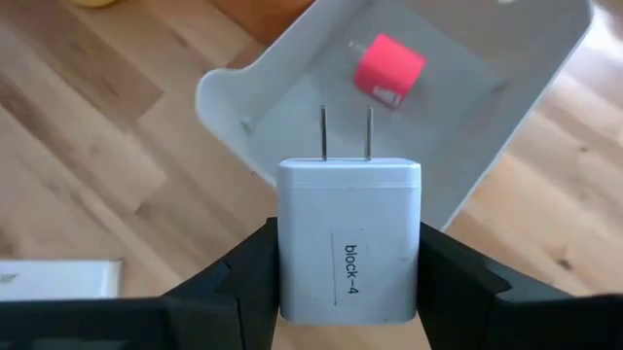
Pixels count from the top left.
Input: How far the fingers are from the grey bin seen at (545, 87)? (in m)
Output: 0.136m
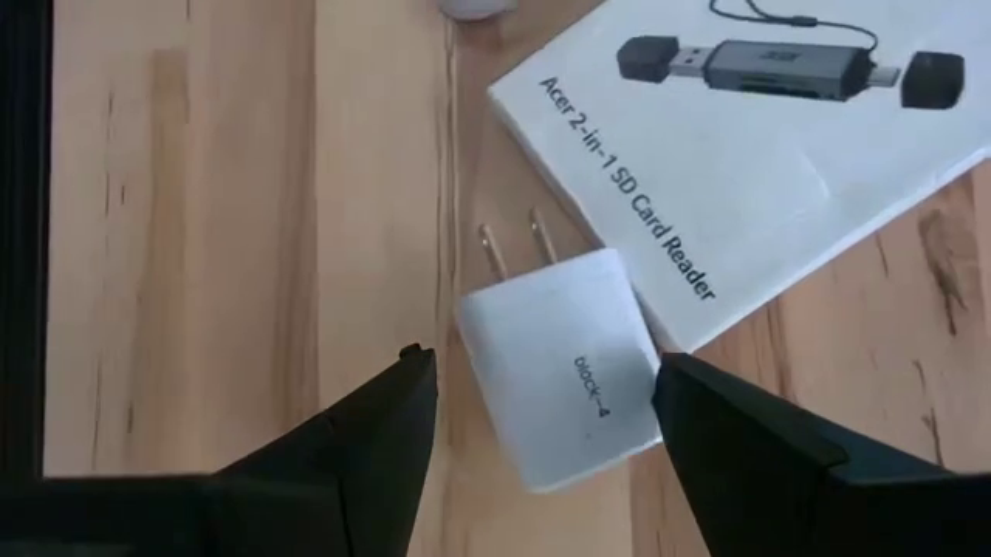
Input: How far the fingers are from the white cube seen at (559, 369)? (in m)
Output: 0.002m
